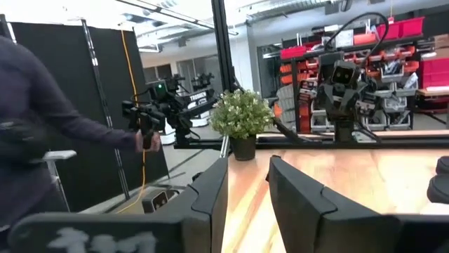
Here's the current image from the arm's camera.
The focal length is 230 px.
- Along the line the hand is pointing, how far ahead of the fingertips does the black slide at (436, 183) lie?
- 16.7 cm.
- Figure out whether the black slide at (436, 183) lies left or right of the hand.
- Right.
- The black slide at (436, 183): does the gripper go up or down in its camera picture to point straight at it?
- Down.
